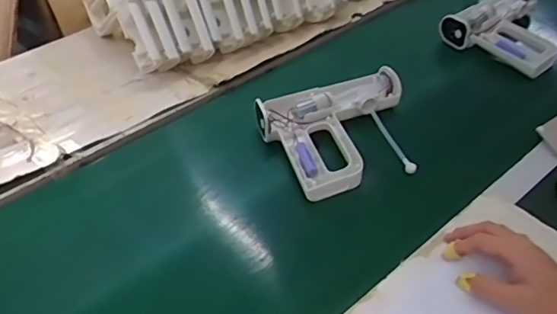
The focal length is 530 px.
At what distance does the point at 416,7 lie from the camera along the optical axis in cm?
103.8

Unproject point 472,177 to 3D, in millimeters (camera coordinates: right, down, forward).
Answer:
(253, 27, 699)

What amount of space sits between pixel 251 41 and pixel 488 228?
1.805 feet

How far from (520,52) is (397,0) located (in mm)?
285

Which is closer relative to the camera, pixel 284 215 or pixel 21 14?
pixel 284 215

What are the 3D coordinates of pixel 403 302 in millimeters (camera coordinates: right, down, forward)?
(125, 145, 532)

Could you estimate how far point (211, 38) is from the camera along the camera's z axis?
3.016ft

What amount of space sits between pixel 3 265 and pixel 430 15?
859 mm

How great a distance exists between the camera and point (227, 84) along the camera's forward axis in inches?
33.70

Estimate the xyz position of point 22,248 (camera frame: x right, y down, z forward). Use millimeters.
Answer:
(-336, 120, 702)

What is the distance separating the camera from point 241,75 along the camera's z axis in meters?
0.870

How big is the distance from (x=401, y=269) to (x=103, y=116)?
50.7 cm

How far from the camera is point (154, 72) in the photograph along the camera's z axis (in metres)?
0.912

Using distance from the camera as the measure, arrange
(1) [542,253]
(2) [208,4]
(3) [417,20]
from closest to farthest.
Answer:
(1) [542,253] < (2) [208,4] < (3) [417,20]

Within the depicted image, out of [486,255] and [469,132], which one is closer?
[486,255]

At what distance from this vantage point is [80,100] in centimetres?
86.6

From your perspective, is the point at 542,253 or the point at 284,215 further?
the point at 284,215

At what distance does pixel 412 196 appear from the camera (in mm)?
675

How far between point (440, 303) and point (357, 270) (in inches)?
7.65

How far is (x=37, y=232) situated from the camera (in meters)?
0.707

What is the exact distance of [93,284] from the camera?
73.2cm

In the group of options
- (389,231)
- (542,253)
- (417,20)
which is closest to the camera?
(542,253)

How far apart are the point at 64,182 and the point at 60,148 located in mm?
58
